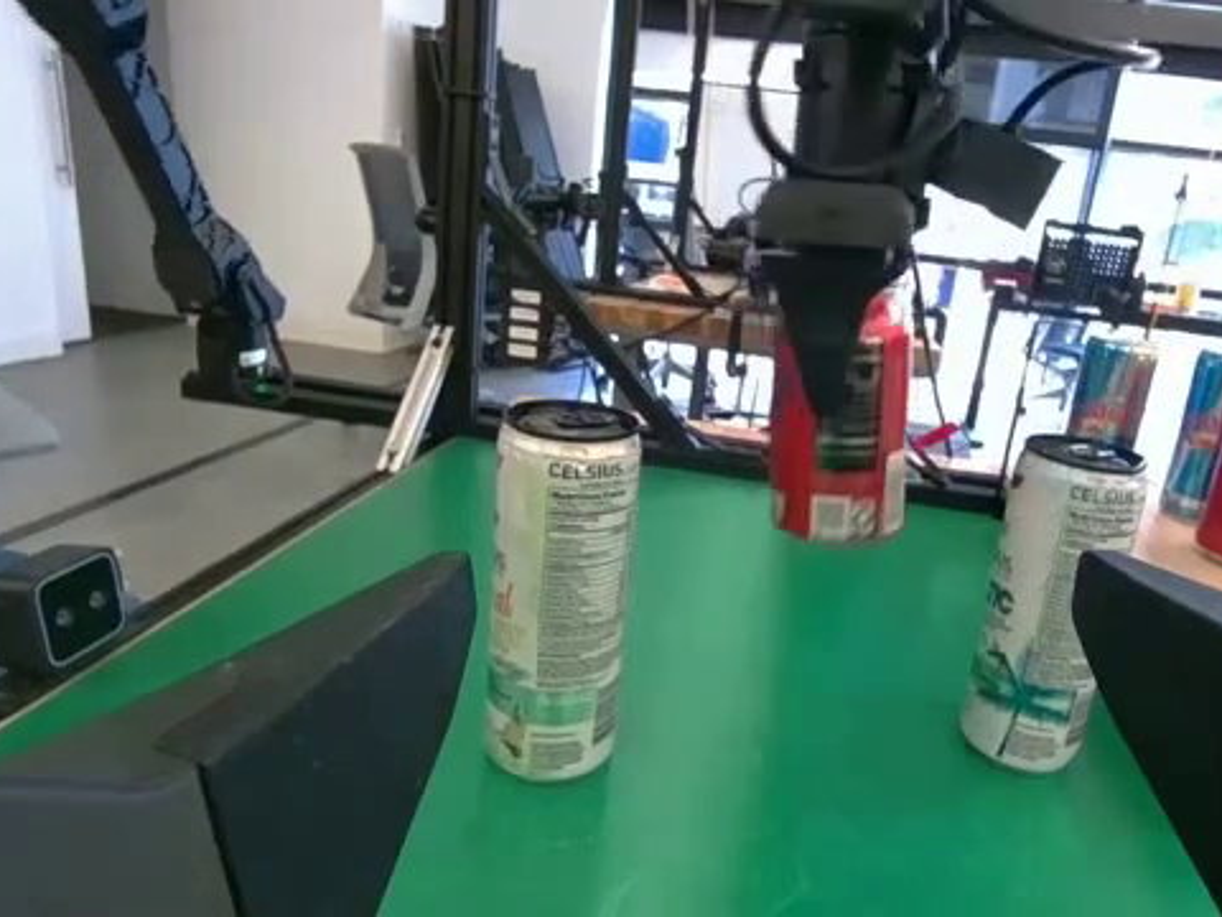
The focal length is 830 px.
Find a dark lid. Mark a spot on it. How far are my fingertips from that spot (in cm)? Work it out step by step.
Where the fingertips would meet: at (797, 600), depth ~ 10.9 cm
Dark lid: at (571, 421), depth ~ 33.3 cm
Ahead = object depth - fingertip depth = 33.3 - 10.9 = 22.4 cm
Right of the fingertips ~ -6.9 cm
Down from the fingertips ~ -3.4 cm
Total distance = sqrt(ahead**2 + right**2 + down**2) = sqrt(22.4**2 + (-6.9)**2 + (-3.4)**2) = 23.7 cm
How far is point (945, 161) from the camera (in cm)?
35.3
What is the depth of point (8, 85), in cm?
315.0
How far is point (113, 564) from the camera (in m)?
0.442
